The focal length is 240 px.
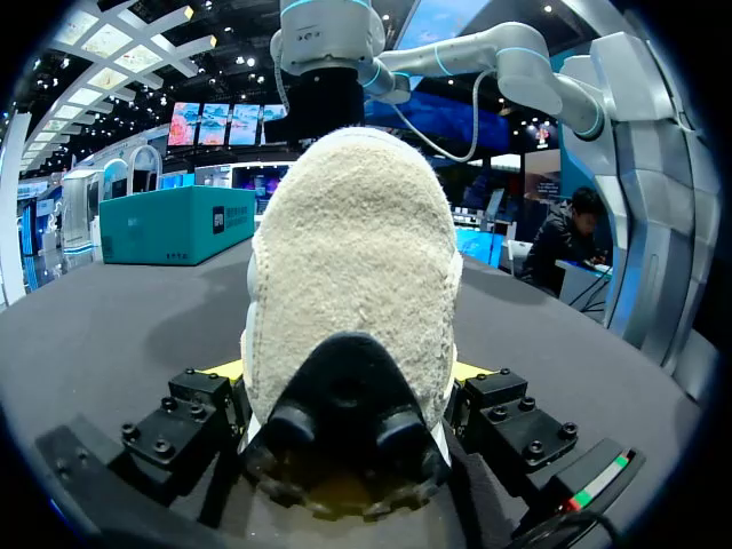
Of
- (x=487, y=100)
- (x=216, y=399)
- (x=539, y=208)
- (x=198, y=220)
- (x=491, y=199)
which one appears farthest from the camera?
(x=539, y=208)

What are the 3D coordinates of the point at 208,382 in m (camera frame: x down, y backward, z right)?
(0.038, -0.067, -0.053)

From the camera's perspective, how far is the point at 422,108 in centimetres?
243.7

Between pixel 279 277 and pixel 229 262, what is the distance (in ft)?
1.282

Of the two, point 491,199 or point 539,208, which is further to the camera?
point 539,208

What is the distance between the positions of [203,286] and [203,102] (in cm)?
636.5

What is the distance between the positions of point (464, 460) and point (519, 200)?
18.680ft

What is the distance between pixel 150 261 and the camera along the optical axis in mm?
333

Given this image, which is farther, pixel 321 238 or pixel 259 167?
pixel 259 167

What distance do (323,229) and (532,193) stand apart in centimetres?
559.7

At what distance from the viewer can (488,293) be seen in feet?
1.033

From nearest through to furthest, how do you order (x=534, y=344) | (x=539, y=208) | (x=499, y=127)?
(x=534, y=344)
(x=499, y=127)
(x=539, y=208)

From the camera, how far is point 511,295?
311 mm

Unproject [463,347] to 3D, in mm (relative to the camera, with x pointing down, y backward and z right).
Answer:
(62, -185, 89)

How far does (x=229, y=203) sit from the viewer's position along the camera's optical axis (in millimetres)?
477

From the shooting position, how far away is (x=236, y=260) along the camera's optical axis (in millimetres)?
409

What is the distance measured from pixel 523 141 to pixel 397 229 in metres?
5.704

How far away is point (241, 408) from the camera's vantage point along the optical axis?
0.255ft

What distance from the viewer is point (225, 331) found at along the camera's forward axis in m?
0.183

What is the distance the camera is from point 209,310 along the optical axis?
0.703 feet

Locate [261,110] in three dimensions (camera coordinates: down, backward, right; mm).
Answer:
(-3744, -4293, -2221)

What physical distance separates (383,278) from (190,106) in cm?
661.8
